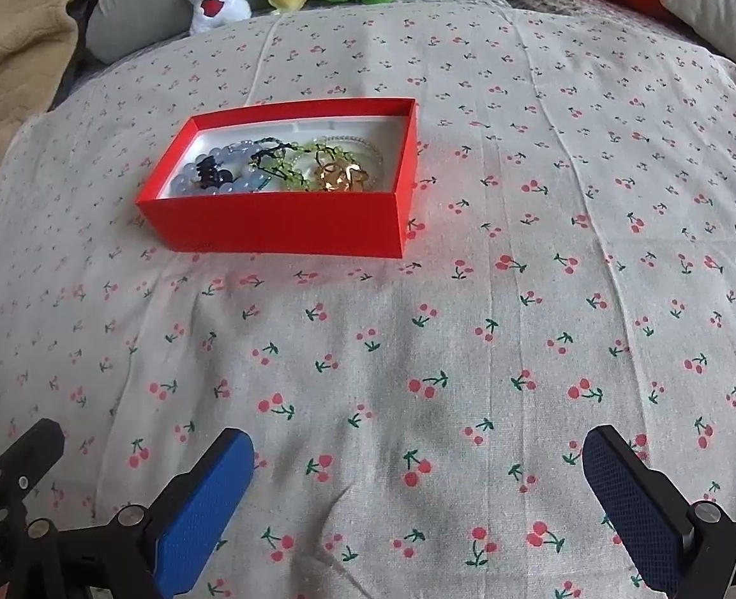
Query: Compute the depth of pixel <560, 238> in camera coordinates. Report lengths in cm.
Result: ~22.6 centimeters
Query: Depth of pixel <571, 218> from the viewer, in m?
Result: ~0.236 meters
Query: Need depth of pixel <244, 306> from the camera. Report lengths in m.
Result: ~0.229 meters
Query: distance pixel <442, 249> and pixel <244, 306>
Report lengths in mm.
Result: ~124 millimeters
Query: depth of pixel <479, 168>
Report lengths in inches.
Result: ~10.6 inches
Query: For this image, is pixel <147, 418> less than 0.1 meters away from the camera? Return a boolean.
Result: False
